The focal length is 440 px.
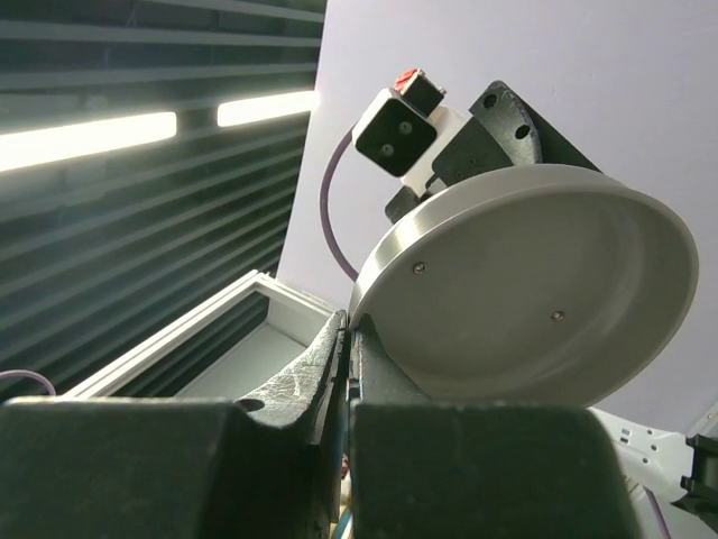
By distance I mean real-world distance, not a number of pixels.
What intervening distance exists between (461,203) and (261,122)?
3.599 m

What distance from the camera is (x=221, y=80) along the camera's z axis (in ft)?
9.457

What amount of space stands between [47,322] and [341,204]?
7.764ft

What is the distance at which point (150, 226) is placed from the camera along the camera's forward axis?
111.49 inches

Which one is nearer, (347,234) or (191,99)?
(347,234)

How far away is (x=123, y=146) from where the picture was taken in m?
2.192

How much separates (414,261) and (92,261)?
2.914m

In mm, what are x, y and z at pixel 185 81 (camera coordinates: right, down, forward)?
(-1096, -1118, 2640)

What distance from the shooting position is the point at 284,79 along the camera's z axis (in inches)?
135.92

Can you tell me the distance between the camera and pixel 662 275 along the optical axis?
0.146m

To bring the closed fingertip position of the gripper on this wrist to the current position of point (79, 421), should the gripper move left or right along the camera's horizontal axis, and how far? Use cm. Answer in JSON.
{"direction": "left", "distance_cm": 1.7}

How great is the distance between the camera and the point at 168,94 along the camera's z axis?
257.4 cm

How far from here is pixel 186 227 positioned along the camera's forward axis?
124.76 inches

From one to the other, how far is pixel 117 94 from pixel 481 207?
2707mm

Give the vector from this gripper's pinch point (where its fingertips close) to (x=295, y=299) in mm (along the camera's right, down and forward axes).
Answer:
(-160, 55, 868)

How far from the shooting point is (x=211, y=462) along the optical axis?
32 millimetres

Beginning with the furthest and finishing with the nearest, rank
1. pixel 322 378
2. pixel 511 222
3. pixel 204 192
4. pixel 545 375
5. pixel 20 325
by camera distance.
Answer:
pixel 204 192, pixel 20 325, pixel 545 375, pixel 511 222, pixel 322 378

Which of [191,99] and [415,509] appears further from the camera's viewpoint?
[191,99]

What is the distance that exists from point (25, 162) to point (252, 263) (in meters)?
2.373

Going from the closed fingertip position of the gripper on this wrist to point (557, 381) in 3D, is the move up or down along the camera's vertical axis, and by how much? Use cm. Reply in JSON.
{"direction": "down", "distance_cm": 2.7}

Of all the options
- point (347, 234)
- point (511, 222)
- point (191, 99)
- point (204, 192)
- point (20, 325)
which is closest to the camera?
point (511, 222)

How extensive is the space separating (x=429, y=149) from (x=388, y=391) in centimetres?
22.6

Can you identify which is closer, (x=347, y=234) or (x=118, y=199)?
(x=347, y=234)

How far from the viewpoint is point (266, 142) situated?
3.539 m

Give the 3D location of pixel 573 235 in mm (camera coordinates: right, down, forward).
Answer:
(70, -11, 149)

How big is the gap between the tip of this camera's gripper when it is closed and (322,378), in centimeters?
5.9

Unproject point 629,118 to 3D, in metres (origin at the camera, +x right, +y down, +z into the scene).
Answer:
(0.380, -0.215, 0.633)
